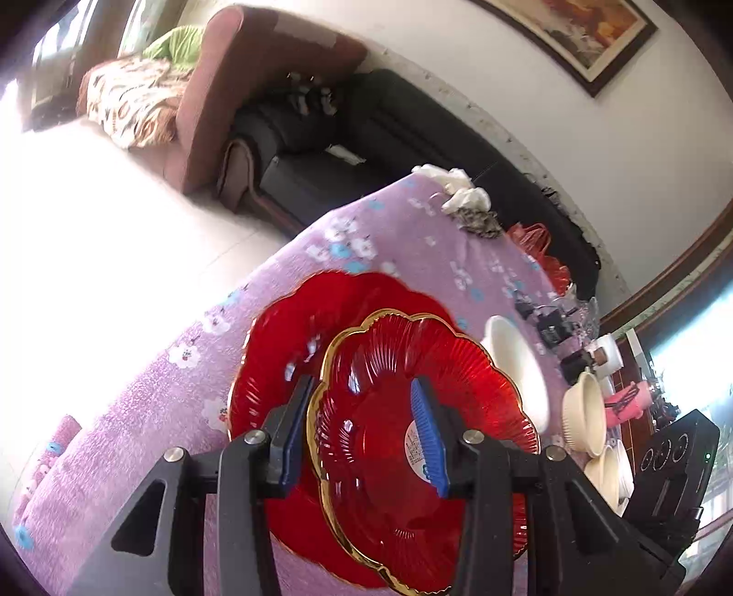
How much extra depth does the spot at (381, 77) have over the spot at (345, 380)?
98 centimetres
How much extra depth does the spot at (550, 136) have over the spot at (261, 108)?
27 centimetres
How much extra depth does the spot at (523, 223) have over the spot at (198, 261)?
27 centimetres
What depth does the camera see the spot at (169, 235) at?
96 centimetres
